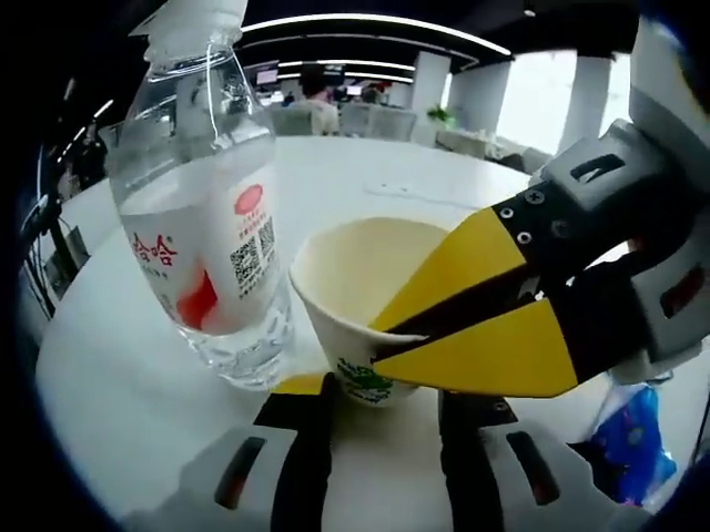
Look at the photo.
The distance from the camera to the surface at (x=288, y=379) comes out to 9.1 centimetres.
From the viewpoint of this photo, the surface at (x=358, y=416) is 11.0 centimetres away.
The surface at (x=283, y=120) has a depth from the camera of 169.8 centimetres.
